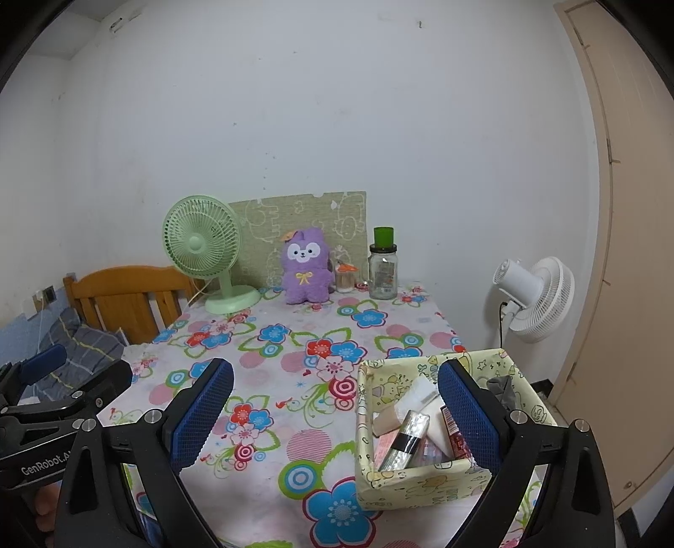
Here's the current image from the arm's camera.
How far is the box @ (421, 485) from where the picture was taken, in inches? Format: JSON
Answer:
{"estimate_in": 6.3}
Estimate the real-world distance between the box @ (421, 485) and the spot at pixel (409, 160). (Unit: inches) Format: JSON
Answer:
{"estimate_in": 30.6}
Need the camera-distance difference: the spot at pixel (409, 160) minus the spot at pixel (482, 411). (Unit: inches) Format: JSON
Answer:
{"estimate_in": 24.3}
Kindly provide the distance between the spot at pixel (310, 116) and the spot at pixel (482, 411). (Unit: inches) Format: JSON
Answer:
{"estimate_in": 31.8}
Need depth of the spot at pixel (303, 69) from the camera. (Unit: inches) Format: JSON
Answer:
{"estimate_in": 22.9}
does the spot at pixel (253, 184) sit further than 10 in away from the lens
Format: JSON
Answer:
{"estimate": true}
